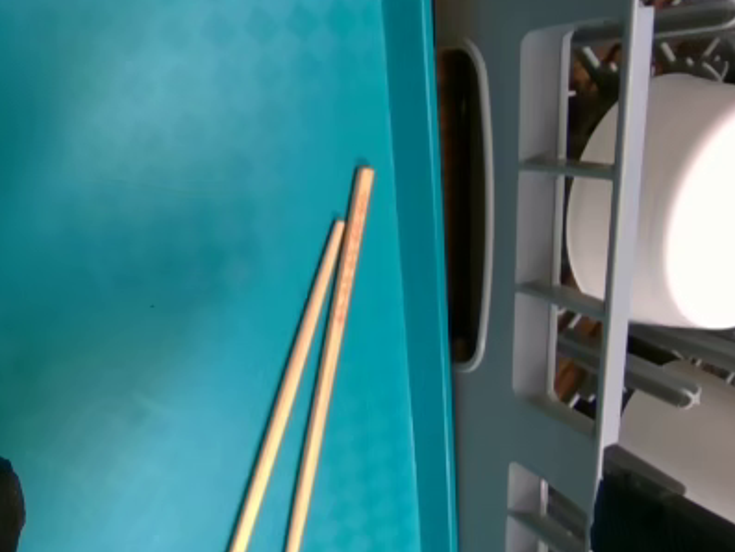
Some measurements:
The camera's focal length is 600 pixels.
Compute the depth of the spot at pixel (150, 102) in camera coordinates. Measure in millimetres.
228 mm
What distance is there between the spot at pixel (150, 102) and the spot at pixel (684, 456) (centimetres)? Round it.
31 cm
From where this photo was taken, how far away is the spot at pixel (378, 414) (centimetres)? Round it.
31 cm
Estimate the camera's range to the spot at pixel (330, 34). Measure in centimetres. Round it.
25 cm
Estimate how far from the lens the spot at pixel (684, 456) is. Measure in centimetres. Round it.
32 cm
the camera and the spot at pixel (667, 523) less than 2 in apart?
No
